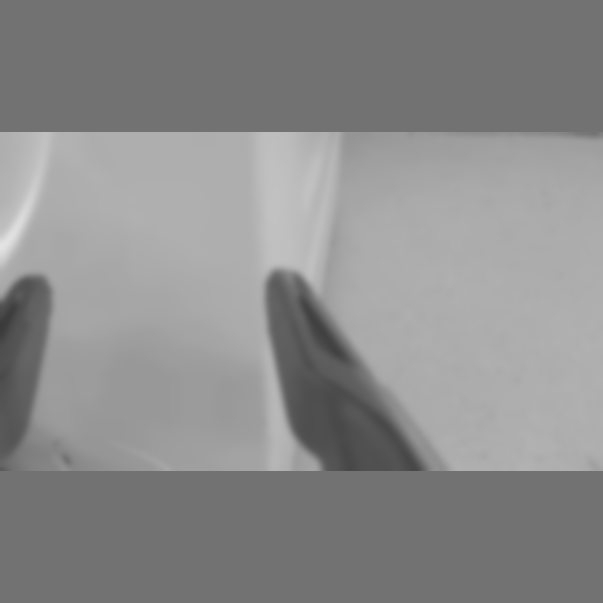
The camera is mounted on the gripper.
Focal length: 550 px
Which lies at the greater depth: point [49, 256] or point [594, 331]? point [594, 331]
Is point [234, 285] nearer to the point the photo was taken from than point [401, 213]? yep
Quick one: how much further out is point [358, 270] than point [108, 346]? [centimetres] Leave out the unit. 41.9
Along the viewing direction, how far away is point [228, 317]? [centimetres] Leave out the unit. 24.2
